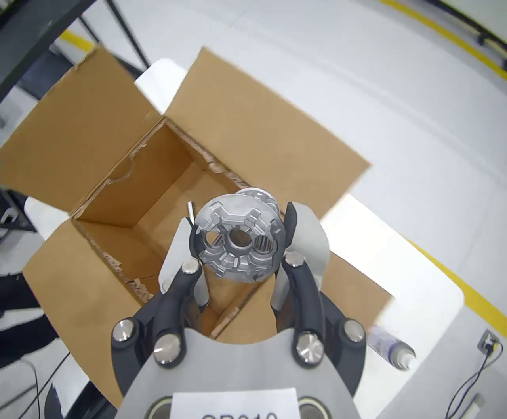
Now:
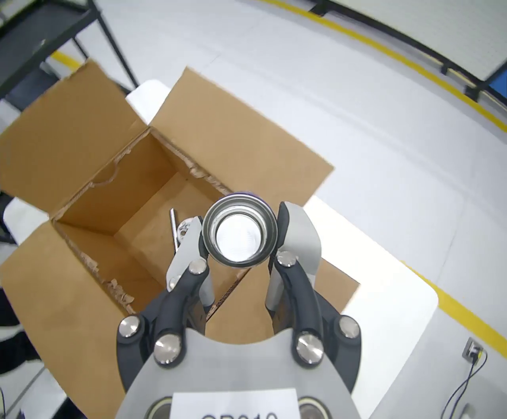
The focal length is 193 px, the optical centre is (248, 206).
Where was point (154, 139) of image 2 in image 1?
[170, 130]
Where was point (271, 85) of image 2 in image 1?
[289, 57]
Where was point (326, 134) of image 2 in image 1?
[349, 113]
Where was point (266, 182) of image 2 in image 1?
[292, 180]
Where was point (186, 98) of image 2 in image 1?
[203, 84]
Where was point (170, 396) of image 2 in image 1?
on the gripper
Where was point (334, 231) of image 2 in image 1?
[360, 225]
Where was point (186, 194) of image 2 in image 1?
[203, 185]
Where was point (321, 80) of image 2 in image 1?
[345, 51]
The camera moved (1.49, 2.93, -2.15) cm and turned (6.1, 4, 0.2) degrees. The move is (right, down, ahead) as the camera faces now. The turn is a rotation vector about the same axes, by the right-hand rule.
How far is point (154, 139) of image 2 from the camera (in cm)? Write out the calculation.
In image 1: (170, 130)
Lens distortion: small
Without the rotation = (170, 130) rotated by (-6.1, -4, -0.2) degrees = (157, 151)
Disparity in y = 151 − 139 = 12 px
Pixels from centre = 151 − 206 = -55 px
Depth = (focal length × move down − pixels from centre × move ahead) / disparity = (193 × 2.93 − (-55) × (-2.15)) / 12 = (565.49 − 118.25) / 12 = 447.24 / 12 = 37.3 cm
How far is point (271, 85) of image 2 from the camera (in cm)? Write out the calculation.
In image 1: (289, 57)
Lens distortion: too large to triangulate
Depth by eye ≈ 133.1 cm
